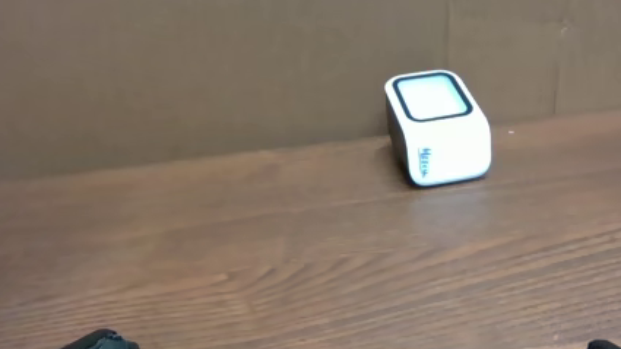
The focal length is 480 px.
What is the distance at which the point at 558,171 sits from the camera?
48.2cm

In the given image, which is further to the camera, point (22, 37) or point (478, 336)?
point (22, 37)

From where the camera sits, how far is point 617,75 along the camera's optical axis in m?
0.591

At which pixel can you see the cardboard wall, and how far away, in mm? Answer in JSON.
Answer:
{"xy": [174, 43], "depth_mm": 599}

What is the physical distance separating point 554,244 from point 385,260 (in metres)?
0.143

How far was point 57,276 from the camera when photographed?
44.2 cm

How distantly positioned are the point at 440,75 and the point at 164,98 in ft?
1.145

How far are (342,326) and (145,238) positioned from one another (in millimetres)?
237

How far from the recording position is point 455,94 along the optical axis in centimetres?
50.9

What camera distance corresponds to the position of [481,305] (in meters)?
0.331

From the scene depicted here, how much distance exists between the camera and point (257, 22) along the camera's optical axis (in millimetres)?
583

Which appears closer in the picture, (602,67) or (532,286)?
(532,286)

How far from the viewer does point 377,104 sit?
620 millimetres

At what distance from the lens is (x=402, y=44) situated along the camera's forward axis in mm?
584

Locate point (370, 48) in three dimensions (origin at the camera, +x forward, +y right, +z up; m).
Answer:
(0.588, 0.075, 0.155)

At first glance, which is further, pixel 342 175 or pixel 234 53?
pixel 234 53

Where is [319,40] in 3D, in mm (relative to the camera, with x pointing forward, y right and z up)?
(587, 12, 164)

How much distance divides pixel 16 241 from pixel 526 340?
493mm
